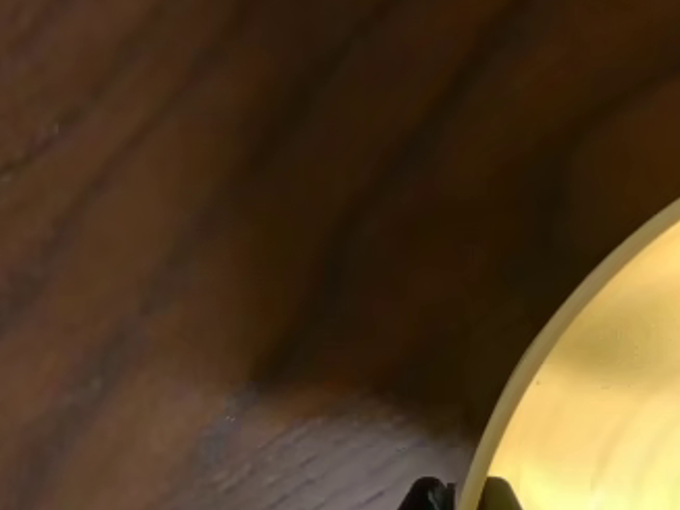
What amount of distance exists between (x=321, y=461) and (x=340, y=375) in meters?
0.016

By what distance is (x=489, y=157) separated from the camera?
11.3cm

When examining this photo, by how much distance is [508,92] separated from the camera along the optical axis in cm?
11.2

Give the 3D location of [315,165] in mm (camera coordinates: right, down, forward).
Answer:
(-4, -15, 119)

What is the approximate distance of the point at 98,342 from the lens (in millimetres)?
128

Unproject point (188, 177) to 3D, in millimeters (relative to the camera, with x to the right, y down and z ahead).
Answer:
(-25, -13, 123)

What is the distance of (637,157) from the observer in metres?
0.108

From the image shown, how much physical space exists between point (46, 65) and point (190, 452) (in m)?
0.072

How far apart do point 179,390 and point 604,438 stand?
7.6 centimetres

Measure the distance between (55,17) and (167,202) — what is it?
36 millimetres

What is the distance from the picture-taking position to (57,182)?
5.02 inches

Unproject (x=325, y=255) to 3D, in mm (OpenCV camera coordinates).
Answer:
(-2, 0, 120)

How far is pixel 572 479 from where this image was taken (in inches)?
4.39

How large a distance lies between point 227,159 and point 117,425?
0.052 meters

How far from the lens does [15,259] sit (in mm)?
130

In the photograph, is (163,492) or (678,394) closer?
(678,394)

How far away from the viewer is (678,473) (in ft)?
0.357

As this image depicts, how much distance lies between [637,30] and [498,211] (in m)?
0.038

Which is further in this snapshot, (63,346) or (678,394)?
(63,346)

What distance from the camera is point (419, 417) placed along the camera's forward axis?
118 mm
